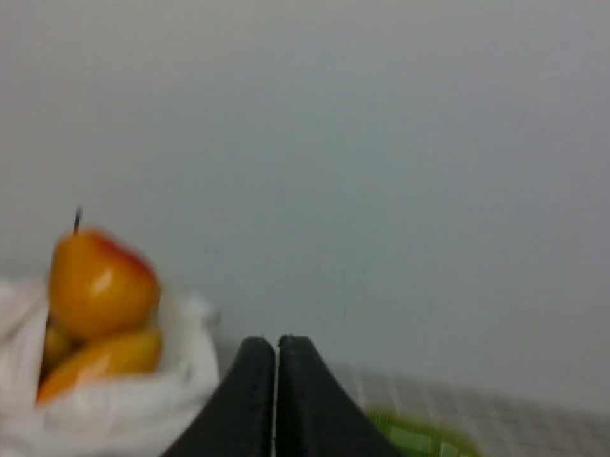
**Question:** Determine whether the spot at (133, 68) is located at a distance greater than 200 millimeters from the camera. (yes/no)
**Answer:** Yes.

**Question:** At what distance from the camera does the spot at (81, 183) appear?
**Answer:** Around 545 millimeters.

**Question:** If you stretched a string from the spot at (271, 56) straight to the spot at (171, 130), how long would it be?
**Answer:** Just about 116 millimeters.

